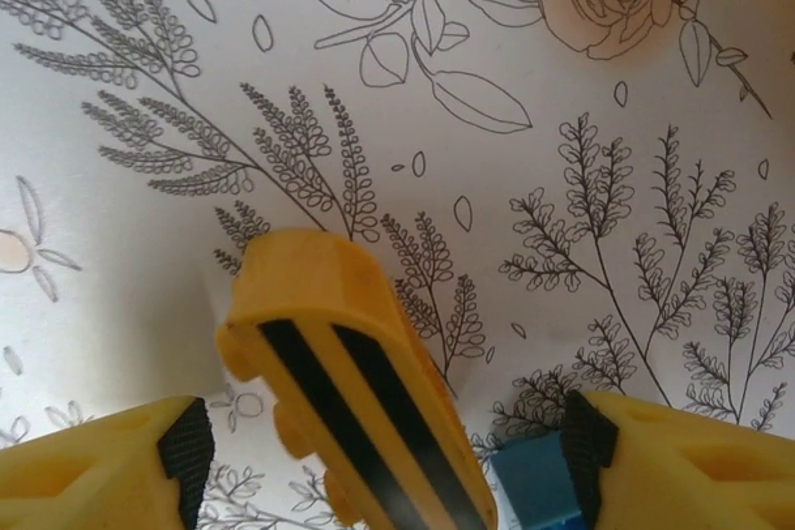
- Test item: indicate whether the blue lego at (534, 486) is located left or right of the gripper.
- right
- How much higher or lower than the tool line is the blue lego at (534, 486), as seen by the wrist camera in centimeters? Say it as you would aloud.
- down: two centimetres
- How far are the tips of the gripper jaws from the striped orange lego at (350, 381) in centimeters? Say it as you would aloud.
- three centimetres
